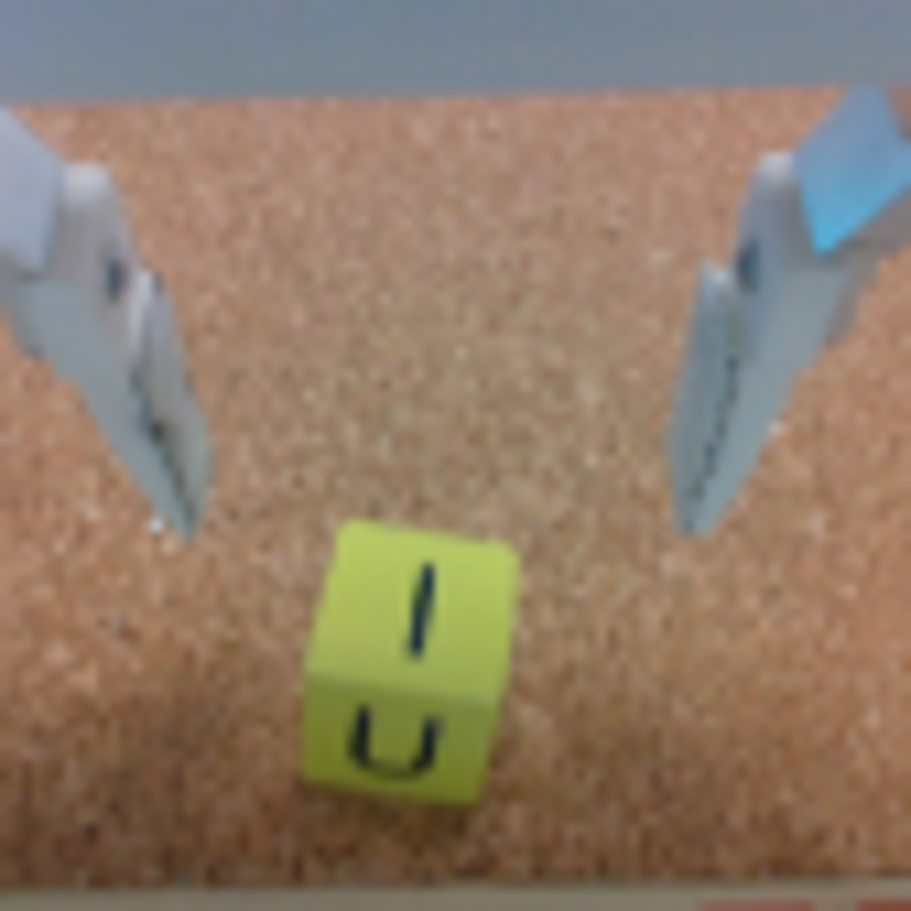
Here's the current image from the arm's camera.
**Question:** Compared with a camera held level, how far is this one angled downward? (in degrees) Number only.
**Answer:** 46

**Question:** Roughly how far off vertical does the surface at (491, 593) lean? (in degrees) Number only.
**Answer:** 89

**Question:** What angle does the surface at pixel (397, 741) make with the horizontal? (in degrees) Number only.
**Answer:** 87

